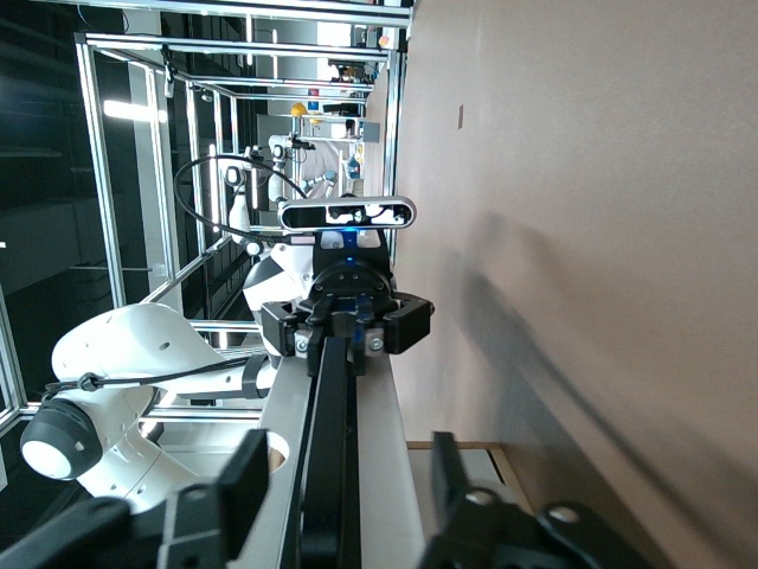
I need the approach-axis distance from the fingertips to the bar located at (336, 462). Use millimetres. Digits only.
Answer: 20
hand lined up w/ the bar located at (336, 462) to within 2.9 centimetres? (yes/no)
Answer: yes
